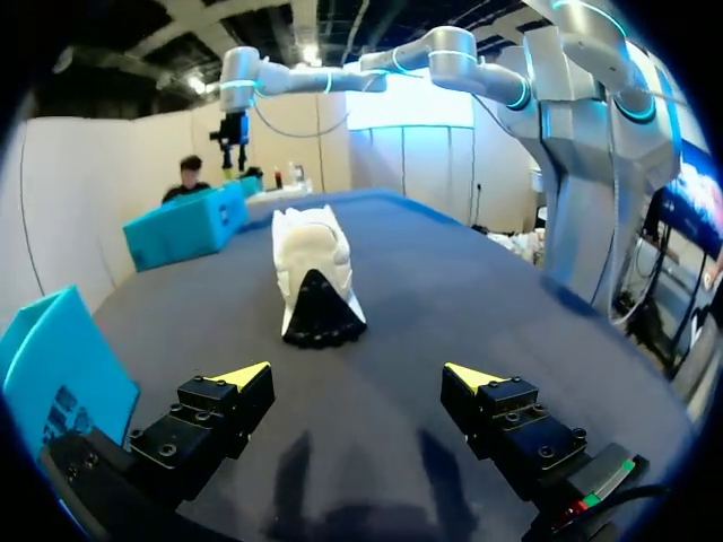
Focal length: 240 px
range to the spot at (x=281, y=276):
22 centimeters.
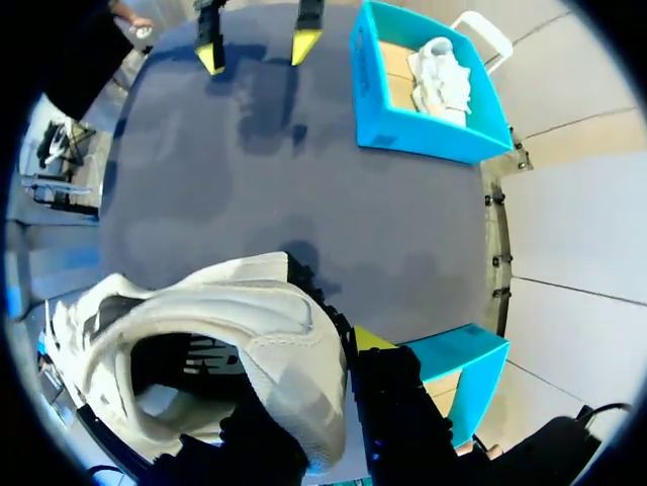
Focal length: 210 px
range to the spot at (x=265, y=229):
35 centimeters.
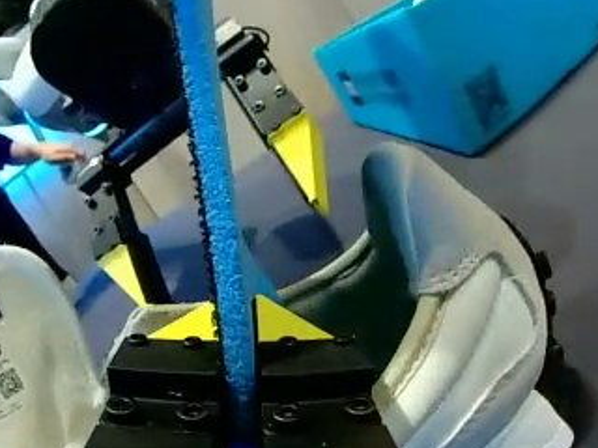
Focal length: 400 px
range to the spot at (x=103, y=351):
39 centimeters.
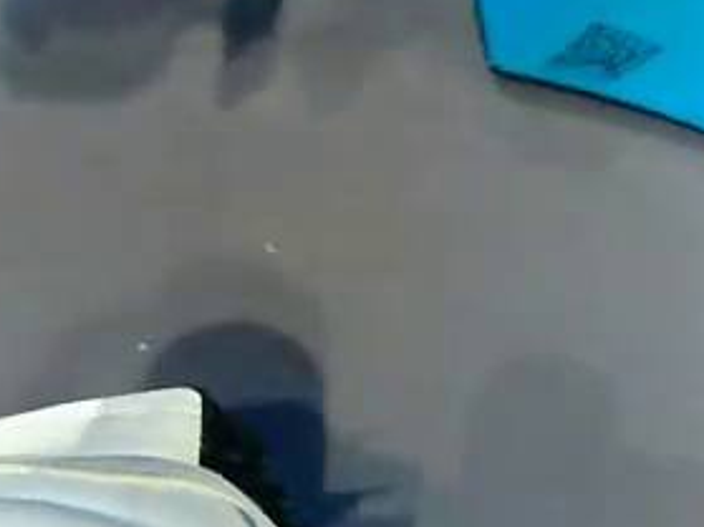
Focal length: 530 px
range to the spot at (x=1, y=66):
19 centimeters.
